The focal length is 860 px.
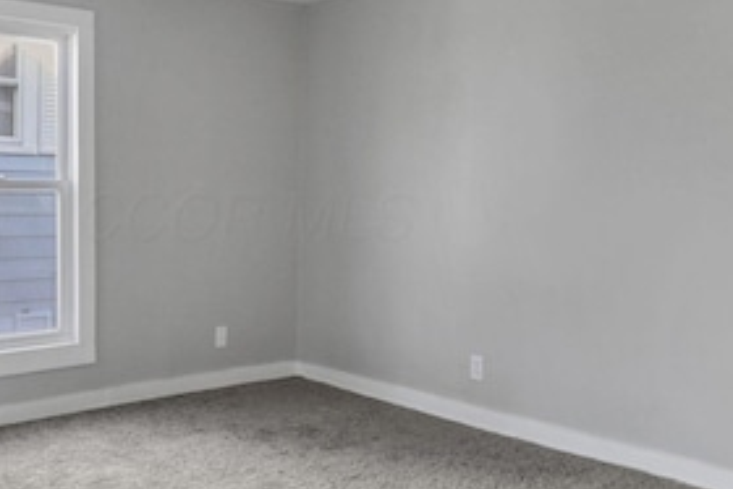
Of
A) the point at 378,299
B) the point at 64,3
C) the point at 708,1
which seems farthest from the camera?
the point at 378,299

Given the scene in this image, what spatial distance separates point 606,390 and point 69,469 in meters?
2.40

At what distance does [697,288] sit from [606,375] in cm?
58

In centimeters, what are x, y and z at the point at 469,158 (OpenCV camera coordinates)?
(52, -46, 457)

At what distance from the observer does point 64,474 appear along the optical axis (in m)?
3.51

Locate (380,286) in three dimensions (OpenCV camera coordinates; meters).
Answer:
(0.07, 0.24, 5.06)

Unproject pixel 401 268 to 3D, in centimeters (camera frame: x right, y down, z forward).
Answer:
(18, 13, 495)

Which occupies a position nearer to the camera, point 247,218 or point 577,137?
point 577,137

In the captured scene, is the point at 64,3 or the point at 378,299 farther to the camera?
the point at 378,299

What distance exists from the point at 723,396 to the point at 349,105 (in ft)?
8.45

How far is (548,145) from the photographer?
4.24 m

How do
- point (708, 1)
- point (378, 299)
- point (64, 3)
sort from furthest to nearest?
point (378, 299)
point (64, 3)
point (708, 1)

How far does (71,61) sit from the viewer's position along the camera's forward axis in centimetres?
441

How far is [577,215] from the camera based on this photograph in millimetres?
4146

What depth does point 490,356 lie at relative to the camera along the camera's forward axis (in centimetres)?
452

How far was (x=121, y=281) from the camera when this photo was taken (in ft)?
15.3

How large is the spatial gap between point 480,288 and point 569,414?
761 millimetres

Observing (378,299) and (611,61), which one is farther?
(378,299)

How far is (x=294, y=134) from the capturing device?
5448mm

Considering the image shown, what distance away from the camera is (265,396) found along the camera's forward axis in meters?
4.97

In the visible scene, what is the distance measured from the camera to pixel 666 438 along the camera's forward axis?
3.85 m

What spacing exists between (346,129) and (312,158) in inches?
13.7

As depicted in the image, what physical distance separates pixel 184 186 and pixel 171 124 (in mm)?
376
